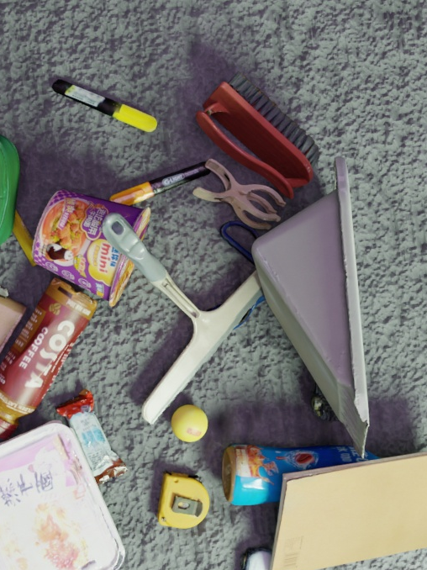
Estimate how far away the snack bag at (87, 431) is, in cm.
84.5
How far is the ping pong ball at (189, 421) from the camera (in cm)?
85.0
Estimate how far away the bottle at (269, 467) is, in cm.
85.3
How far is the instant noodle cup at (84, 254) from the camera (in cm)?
81.1
